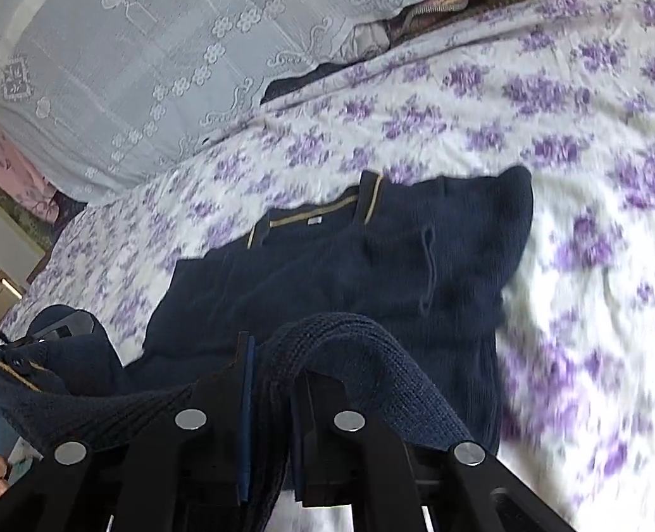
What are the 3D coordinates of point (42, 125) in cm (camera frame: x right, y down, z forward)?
(-82.2, -41.0, 85.9)

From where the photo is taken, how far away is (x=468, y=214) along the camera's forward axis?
0.842 feet

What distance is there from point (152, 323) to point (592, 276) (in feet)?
1.26

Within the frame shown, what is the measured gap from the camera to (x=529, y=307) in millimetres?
190

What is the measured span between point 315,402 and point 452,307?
0.14 meters

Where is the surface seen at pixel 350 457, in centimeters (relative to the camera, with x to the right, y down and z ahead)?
(0.6, 3.9, 7.4)

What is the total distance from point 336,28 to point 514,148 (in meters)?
0.46

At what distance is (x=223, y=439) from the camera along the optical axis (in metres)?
0.07

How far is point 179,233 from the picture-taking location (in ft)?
1.75

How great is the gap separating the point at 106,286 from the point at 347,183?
1.395 feet

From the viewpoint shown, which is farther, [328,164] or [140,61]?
[140,61]

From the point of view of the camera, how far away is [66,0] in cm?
58.5

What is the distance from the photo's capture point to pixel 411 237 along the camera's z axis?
0.25m

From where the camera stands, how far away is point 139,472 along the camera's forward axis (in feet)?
0.19

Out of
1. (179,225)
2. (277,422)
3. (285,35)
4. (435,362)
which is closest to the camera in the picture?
(277,422)

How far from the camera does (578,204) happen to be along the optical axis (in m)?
0.21

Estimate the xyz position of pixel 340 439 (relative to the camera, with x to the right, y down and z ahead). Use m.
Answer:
(0.004, 0.037, 0.077)

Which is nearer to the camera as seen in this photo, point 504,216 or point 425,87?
point 504,216

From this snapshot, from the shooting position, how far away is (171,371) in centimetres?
31.8

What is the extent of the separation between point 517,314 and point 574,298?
35 mm

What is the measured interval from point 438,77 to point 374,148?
118mm

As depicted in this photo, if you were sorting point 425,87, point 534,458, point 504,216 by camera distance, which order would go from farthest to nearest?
1. point 425,87
2. point 504,216
3. point 534,458

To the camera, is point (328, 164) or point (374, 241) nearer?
point (374, 241)
